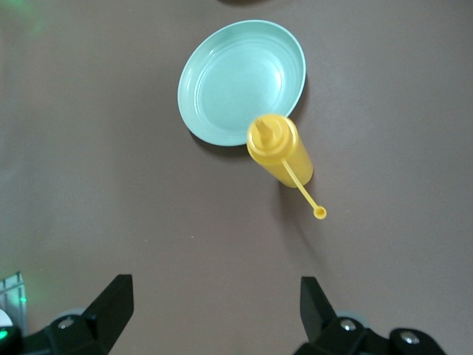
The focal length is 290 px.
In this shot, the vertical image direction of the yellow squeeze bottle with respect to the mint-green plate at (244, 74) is down.
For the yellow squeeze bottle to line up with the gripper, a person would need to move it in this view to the left.
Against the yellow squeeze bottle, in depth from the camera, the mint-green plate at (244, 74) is farther.
